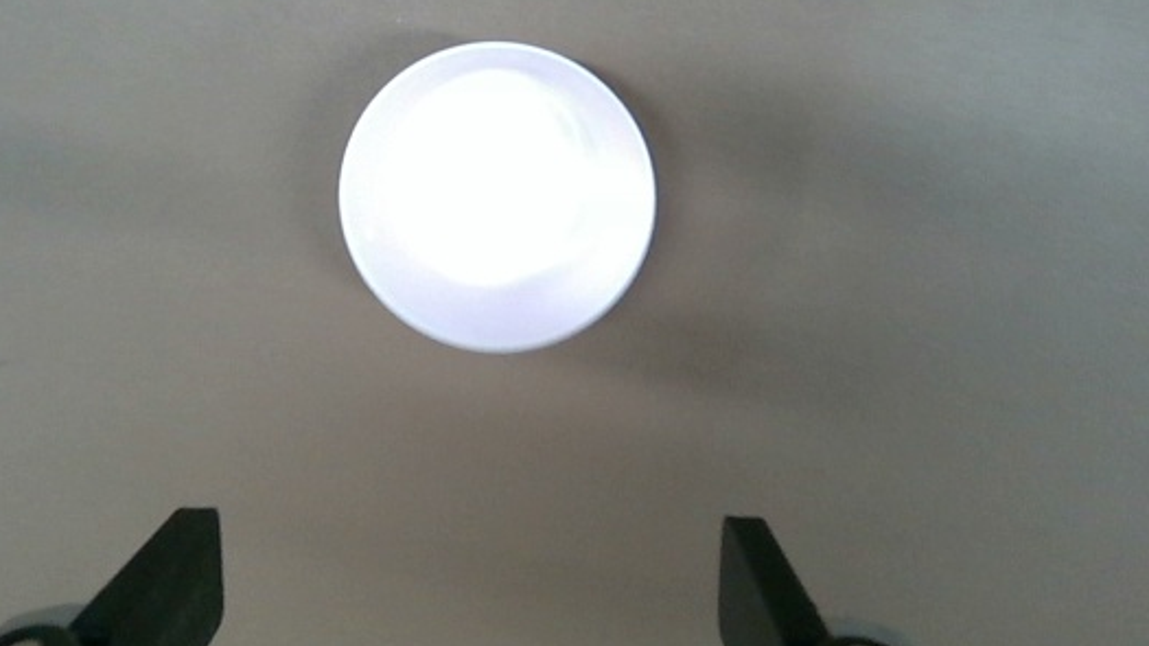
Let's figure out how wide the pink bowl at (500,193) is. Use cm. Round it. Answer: Approximately 13 cm.
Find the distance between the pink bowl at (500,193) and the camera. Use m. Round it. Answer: Roughly 0.35 m from the viewpoint.
